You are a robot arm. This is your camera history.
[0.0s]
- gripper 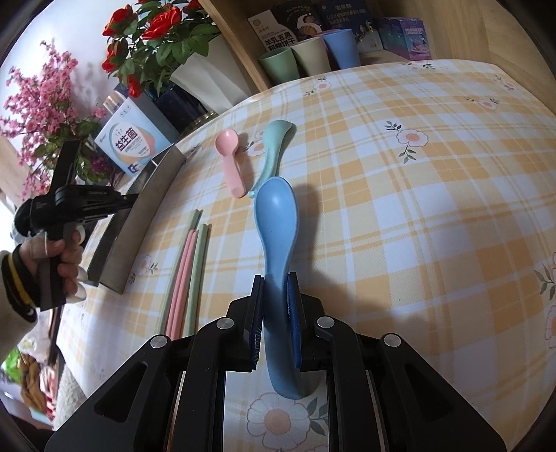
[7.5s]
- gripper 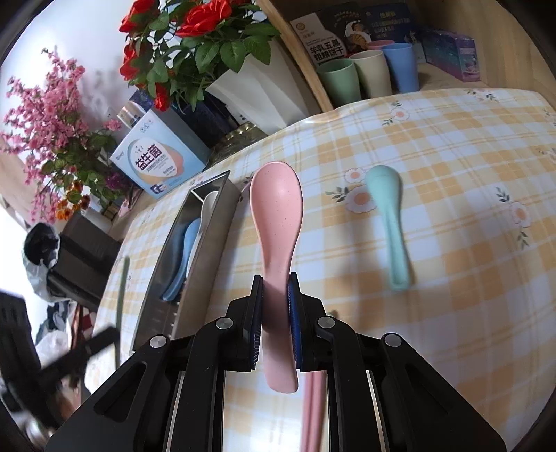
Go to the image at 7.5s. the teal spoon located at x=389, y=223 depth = 17.3 centimeters
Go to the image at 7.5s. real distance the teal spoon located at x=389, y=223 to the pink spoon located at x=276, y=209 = 10.7 centimeters
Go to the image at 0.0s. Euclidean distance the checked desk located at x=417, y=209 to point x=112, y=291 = 37.2 centimeters
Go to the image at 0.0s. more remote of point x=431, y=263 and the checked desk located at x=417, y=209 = The checked desk located at x=417, y=209
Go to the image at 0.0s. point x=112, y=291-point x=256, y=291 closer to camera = Point x=256, y=291
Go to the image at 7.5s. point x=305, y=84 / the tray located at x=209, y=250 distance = 32.4 centimeters
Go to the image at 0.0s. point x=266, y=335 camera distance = 10.2 centimeters
